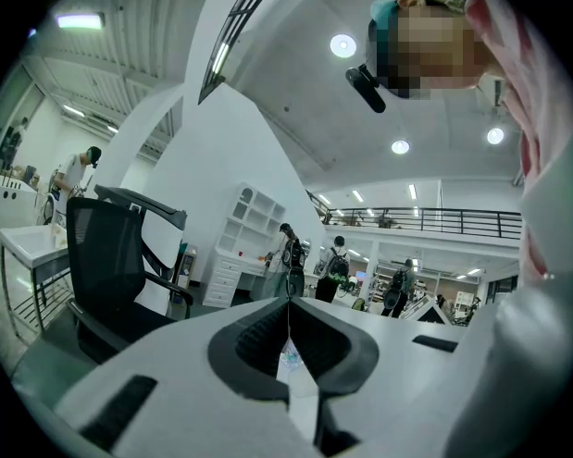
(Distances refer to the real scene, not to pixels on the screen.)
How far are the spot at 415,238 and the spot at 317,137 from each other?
Approximately 16.9 ft.
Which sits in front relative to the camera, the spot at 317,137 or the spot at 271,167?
The spot at 271,167.
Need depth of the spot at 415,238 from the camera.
Approximately 10.5 ft.
